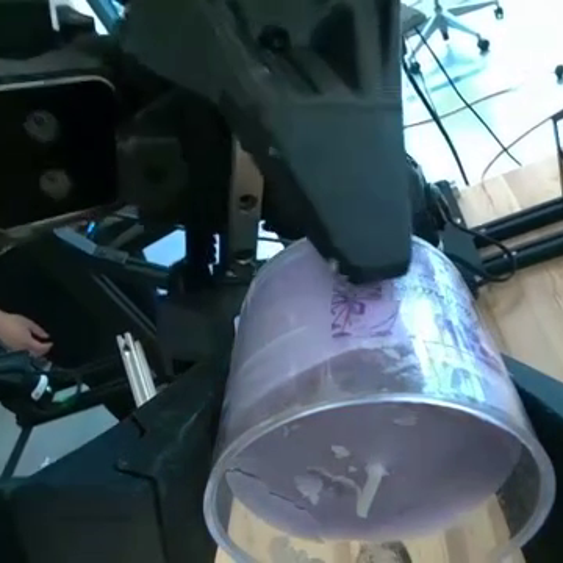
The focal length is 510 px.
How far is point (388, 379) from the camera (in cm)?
6.7
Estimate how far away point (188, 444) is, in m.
0.069
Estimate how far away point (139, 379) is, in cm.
63.6
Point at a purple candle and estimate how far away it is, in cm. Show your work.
Pixel: (374, 427)
Opposite edges: (227, 395), (510, 384)
Apparent size = √((510 − 227)² + (395 − 384)²) = 283 px
True size ≈ 4.3 cm
Depth = focal length × true size ÷ apparent size = 510 × 4.3 ÷ 283 = 7.7 cm
